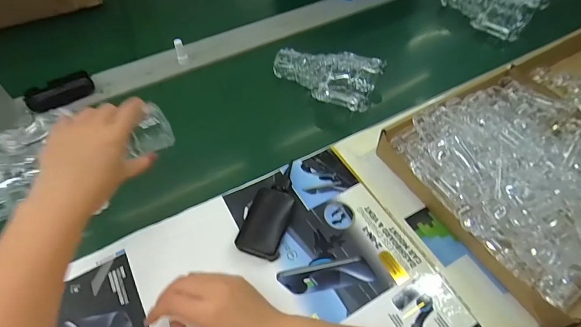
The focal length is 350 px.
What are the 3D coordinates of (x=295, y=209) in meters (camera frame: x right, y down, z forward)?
(0.007, 0.063, 0.485)

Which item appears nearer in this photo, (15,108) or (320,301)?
(320,301)

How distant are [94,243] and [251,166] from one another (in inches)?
12.47

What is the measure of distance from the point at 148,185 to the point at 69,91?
219 mm

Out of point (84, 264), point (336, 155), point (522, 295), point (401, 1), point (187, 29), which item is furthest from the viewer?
point (187, 29)

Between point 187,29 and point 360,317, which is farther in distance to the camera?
point 187,29

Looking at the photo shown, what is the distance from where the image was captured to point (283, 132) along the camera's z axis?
67.8 cm

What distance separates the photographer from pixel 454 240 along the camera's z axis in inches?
17.78

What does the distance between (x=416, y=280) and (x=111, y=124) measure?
1.272 ft

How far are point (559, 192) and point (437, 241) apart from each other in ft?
0.489

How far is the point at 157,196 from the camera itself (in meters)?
0.687

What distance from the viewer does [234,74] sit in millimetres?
676

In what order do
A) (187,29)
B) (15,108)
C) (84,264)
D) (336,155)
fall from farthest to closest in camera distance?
(187,29), (15,108), (336,155), (84,264)

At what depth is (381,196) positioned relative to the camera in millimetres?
501

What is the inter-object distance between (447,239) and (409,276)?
0.075 m

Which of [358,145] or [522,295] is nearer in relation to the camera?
[522,295]

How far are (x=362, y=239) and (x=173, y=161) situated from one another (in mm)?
415

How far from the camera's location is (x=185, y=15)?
102.0cm

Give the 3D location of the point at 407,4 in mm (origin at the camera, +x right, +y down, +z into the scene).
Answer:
(288, -394, 863)

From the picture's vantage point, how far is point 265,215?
0.456 metres

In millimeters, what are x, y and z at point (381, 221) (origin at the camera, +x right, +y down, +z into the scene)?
(122, 78, 475)

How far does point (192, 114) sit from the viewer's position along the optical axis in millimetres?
688

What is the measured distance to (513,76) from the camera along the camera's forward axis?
1.893 ft
